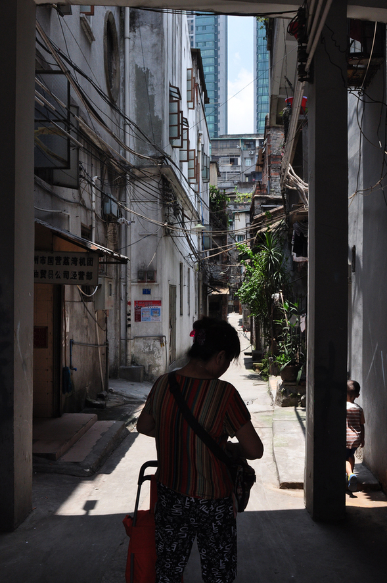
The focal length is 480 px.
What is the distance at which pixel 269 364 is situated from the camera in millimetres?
13898

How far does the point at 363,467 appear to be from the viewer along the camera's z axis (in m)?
5.68

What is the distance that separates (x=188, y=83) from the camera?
20.6 meters

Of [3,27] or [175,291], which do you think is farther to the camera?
[175,291]

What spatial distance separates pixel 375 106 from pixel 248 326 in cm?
2543

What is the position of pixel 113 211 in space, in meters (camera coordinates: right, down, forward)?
(-1.86, -1.86, 11.21)

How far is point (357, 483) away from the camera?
5.01 metres

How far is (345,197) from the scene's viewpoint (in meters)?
4.22

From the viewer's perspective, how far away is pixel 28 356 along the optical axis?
4.18 meters

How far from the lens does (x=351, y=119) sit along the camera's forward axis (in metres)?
6.65

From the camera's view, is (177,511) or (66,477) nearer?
(177,511)

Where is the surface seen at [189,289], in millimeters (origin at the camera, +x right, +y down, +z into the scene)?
(-180, -90, 22047)

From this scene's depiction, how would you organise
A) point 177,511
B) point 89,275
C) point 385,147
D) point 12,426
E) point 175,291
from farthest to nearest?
point 175,291
point 89,275
point 385,147
point 12,426
point 177,511

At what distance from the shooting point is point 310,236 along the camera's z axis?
4387 mm

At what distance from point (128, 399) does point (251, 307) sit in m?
5.38

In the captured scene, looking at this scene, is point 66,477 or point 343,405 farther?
point 66,477

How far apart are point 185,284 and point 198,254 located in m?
5.43

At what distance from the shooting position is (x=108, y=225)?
11.9 meters

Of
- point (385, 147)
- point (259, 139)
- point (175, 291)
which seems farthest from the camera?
point (259, 139)

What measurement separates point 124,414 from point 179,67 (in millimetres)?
14075

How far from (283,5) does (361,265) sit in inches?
125

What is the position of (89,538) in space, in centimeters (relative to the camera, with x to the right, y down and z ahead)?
(-83, 198, 386)

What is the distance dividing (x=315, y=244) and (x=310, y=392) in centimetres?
132
